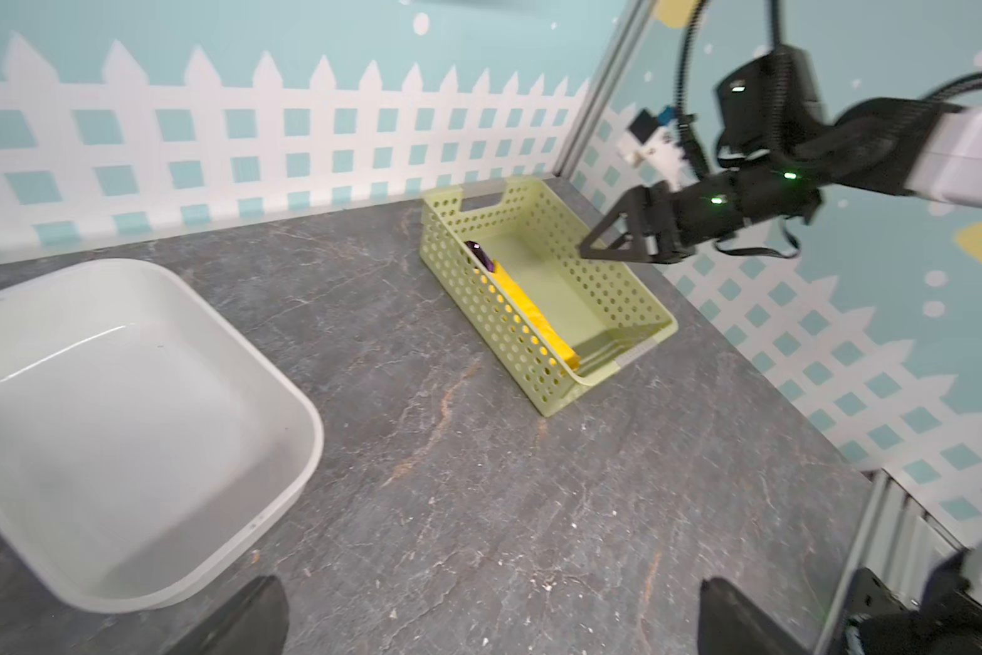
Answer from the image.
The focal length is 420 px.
Input: How far should the hand move laterally to line up with the white tub near column 94, row 418 in inches?
Output: Left: 12.0 in.
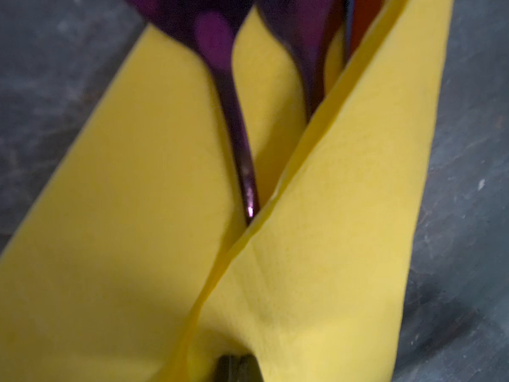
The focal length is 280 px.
Input: How far should the hand move laterally to line up with the utensils near column 220, row 55 in inches?
Output: Left: 0.1 in.
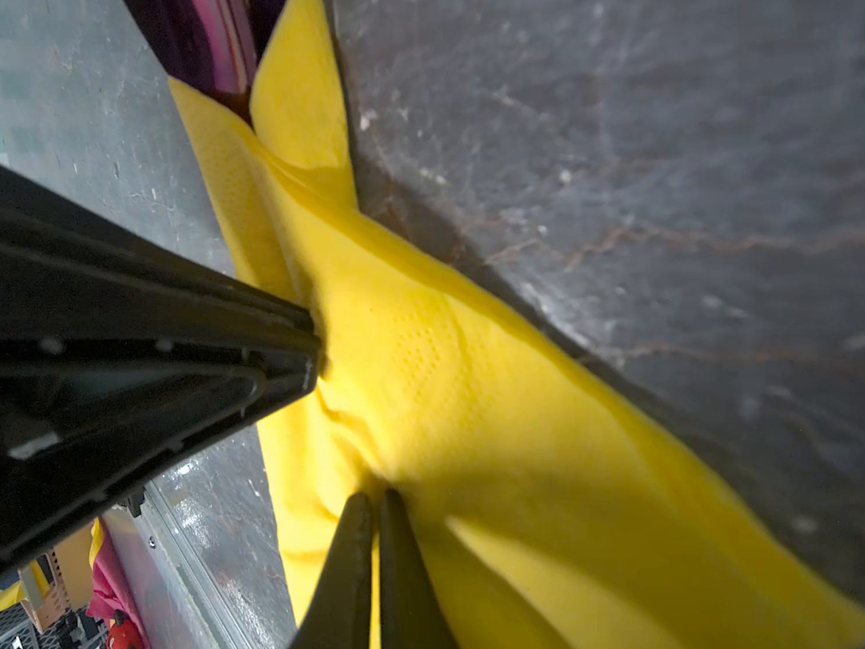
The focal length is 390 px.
Input: How far should the hand move laterally to line up with the napkin near column 492, row 388 in inches?
Output: Right: 0.8 in.
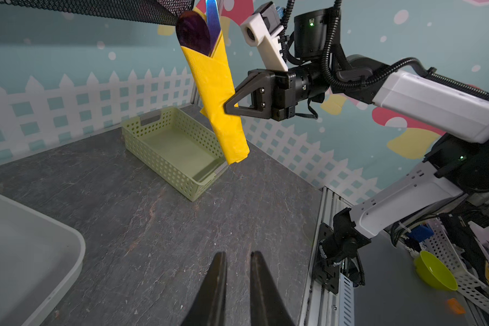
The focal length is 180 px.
Input: How far should the hand move laterally to line up with the dark purple spoon near column 194, row 34 in inches?
Output: Left: 2.0 in.
